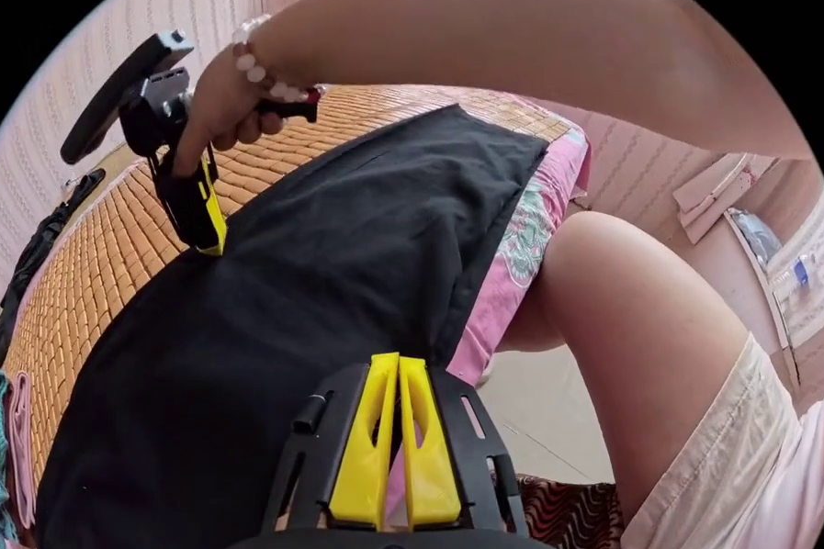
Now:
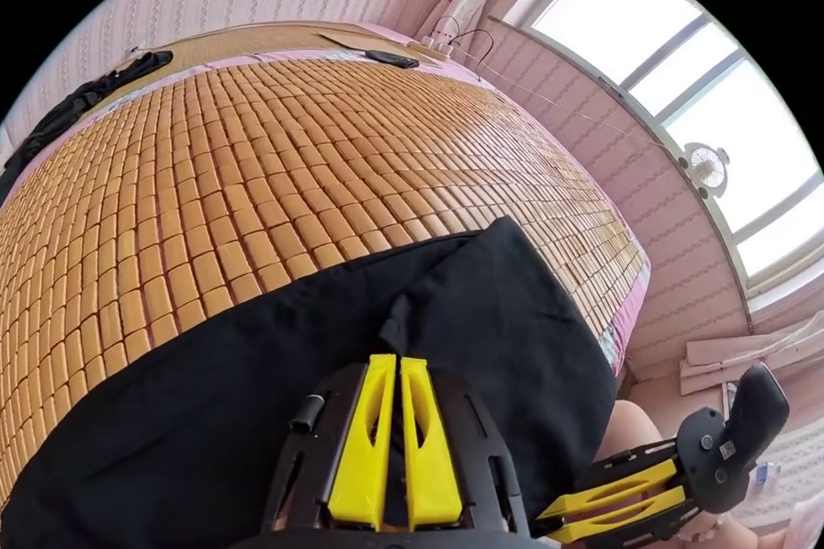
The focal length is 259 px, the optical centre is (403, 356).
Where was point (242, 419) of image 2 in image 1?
[187, 301]
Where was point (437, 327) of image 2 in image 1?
[313, 206]
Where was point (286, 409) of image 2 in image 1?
[212, 285]
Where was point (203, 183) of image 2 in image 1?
[158, 220]
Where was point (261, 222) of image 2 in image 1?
hidden
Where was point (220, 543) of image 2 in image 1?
[171, 388]
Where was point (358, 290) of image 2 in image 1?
[252, 211]
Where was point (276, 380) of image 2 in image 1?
[206, 273]
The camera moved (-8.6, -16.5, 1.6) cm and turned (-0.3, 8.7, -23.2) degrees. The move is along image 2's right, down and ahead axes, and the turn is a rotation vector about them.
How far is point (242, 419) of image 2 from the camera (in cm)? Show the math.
Match in image 1: (187, 301)
Lens distortion: too large to triangulate
Estimated depth ≈ 13.5 cm
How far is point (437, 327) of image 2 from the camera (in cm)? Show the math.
Match in image 1: (313, 206)
Lens distortion: too large to triangulate
Estimated depth ≈ 20.7 cm
